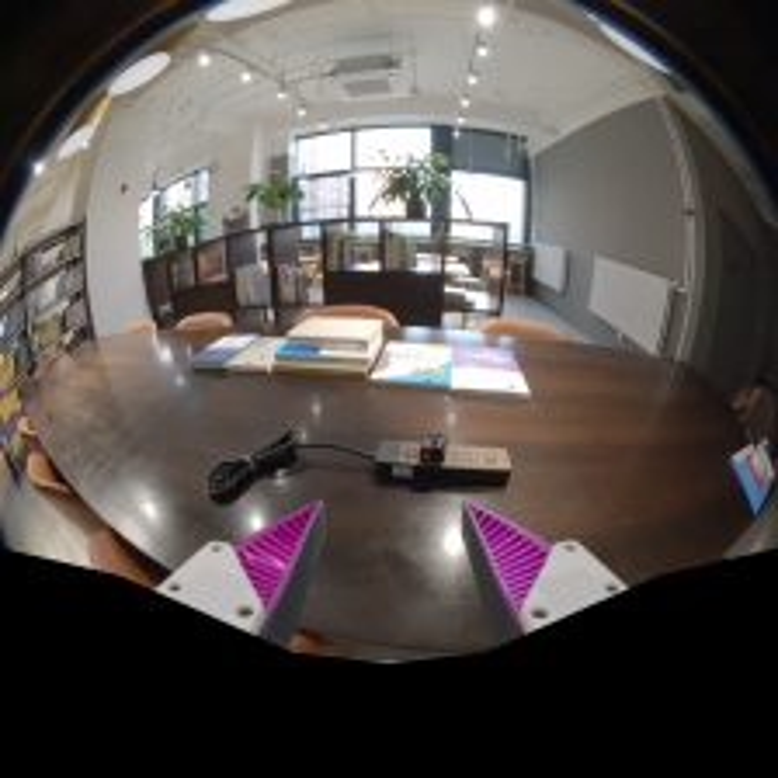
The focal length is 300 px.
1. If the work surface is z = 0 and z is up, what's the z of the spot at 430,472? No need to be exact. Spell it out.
eighteen millimetres
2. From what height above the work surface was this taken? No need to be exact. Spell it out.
three hundred fifty-six millimetres
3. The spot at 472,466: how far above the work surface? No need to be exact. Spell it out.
thirty-three millimetres
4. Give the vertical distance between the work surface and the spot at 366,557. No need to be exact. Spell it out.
zero millimetres
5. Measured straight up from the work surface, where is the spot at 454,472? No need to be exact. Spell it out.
twenty millimetres
